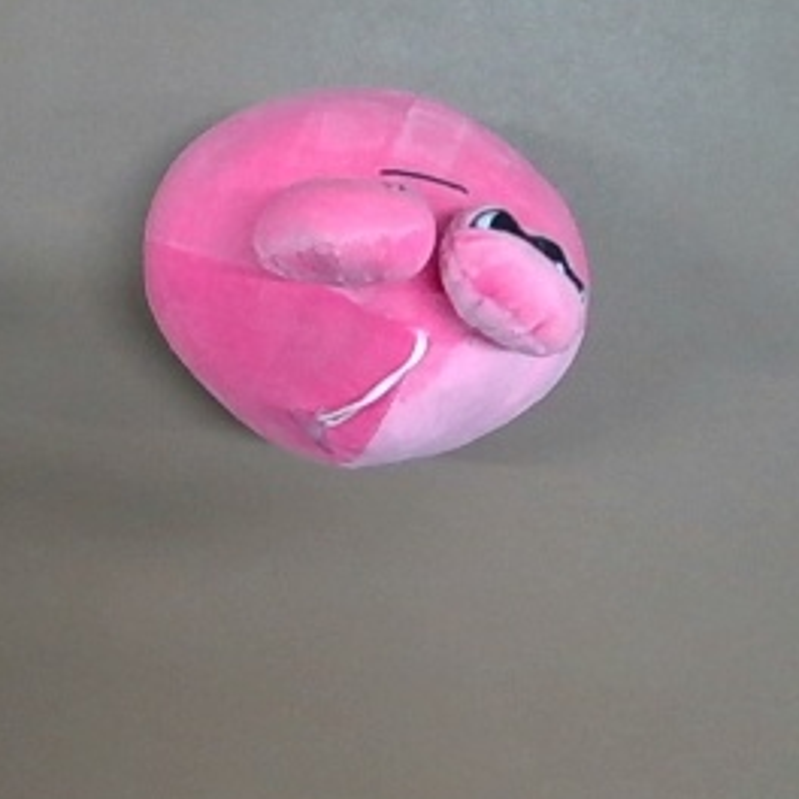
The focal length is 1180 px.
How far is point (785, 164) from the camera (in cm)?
54.2
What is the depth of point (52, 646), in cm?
62.5
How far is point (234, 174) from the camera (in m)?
0.456
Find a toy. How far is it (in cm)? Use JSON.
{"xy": [364, 270], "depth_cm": 38.1}
